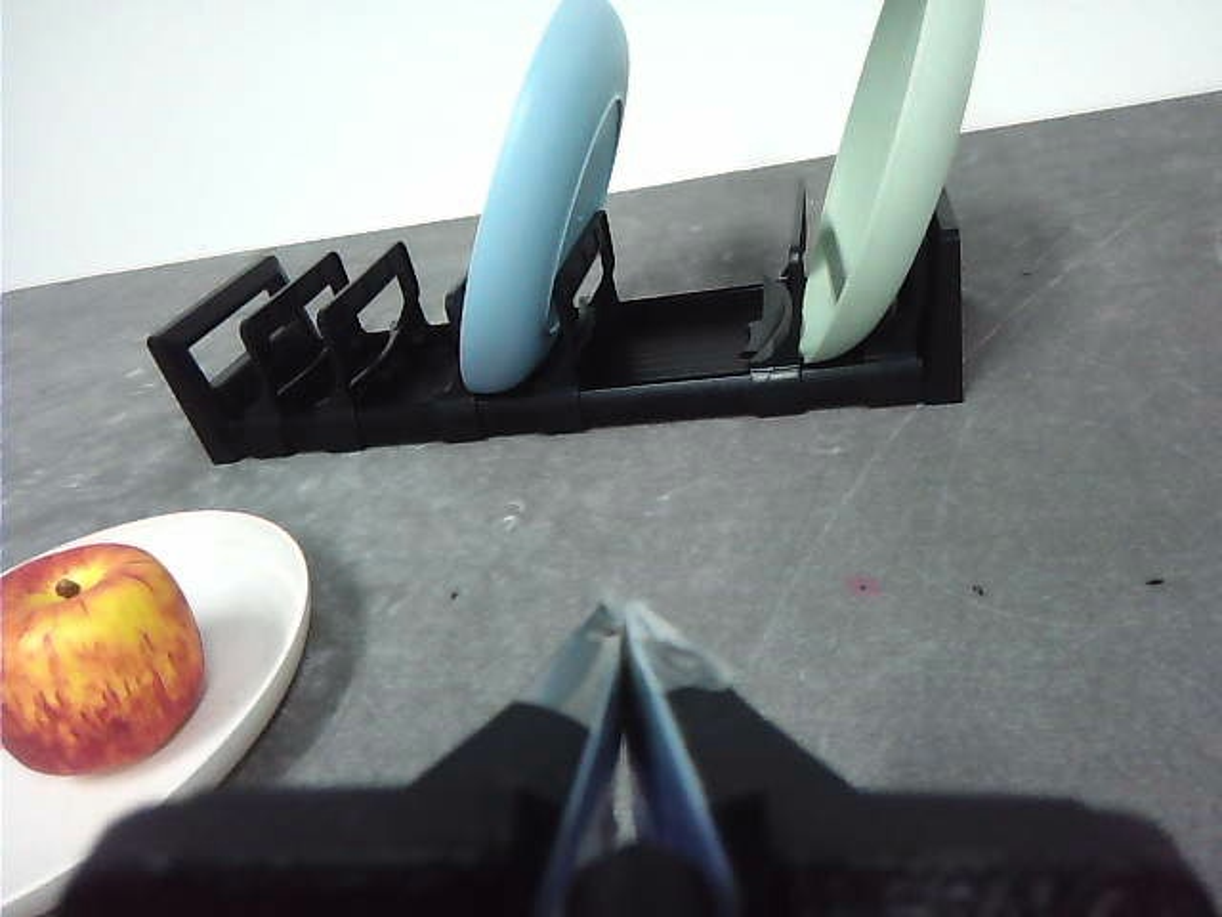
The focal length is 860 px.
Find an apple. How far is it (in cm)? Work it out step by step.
Location: (104, 648)
Edges: (102, 545), (102, 770)
Apparent size = 770 - 545 = 225 px
Actual size ≈ 7.6 cm
Distance = focal length × actual size / apparent size = 860 × 7.6 / 225 = 29.0 cm
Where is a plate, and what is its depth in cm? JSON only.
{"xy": [235, 564], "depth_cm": 37.1}
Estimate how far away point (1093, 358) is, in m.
0.385
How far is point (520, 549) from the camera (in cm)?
36.1
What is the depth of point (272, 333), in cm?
46.7
